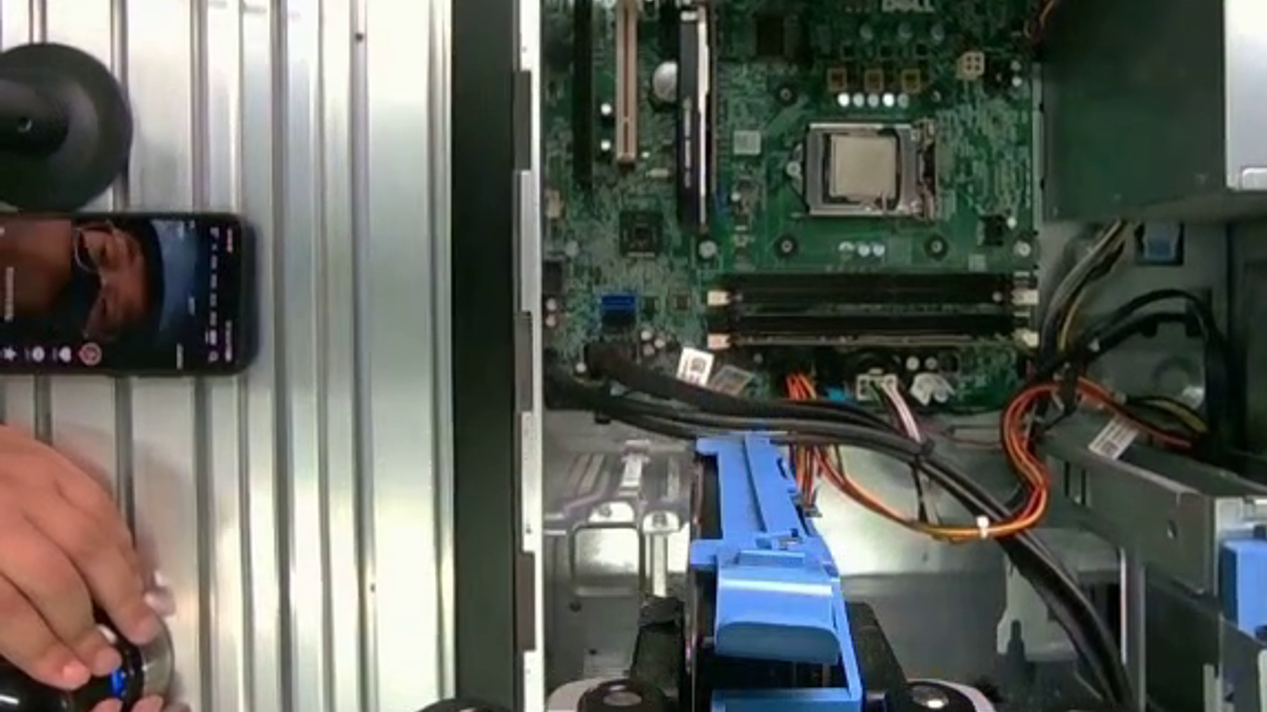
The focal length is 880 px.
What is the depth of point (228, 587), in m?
0.437
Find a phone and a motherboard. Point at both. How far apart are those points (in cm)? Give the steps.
Phone: at (111, 292), depth ≈ 42.1 cm
Motherboard: at (788, 160), depth ≈ 43.1 cm
Offset across the image ≈ 33.6 cm
Depth offset = 43.1 - 42.1 = 1.0 cm
Straight-line distance = √(offset across the image² + depth offset²) = √(33.6² + 1.0²) = 33.6 cm
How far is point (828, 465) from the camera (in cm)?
37.2
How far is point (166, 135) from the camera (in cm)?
43.5
